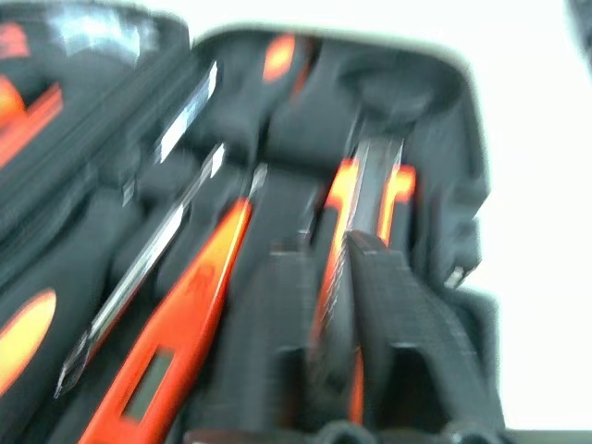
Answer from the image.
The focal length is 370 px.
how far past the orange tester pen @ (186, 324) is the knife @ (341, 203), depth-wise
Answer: Estimated 26 mm.
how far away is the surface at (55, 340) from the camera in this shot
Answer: About 97 mm.
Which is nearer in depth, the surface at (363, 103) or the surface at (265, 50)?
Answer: The nearer one is the surface at (363, 103).
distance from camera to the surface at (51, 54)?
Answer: Roughly 188 mm from the viewpoint.
